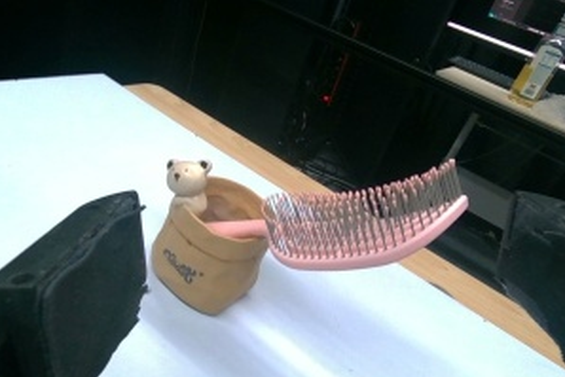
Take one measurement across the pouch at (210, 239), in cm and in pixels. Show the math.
Real span ≈ 10.2 cm
Opposite edges: (197, 311), (222, 179)
Span in the image = √((222 − 197)² + (311 − 179)²) = 134 px
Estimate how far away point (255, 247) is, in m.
0.28
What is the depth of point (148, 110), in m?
0.56
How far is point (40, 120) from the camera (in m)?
0.45
